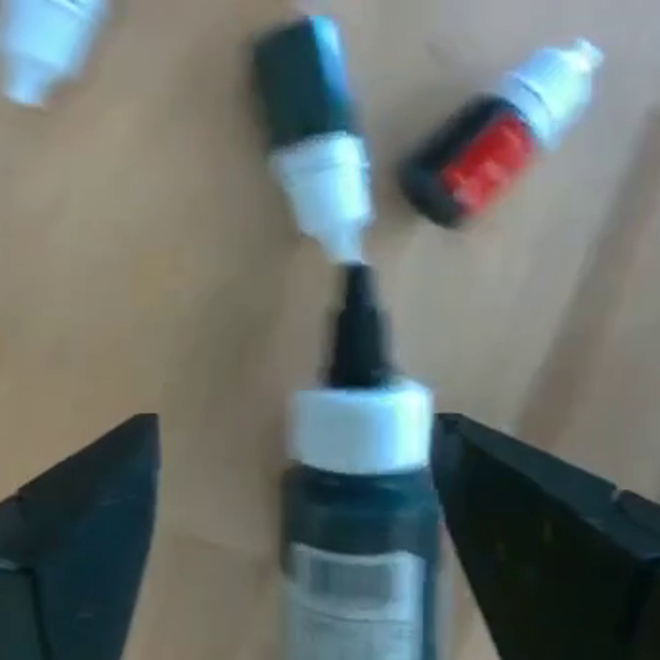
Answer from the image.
[request] For a two-finger grasp, how wide is the bottle located at [460, 171]?
(1) 3.1 cm
(2) 1.7 cm
[reply] (2)
[request] What's the real length of the bottle located at [460, 171], longest dimension?
(1) 2.0 cm
(2) 3.2 cm
(3) 1.2 cm
(4) 5.1 cm
[reply] (4)
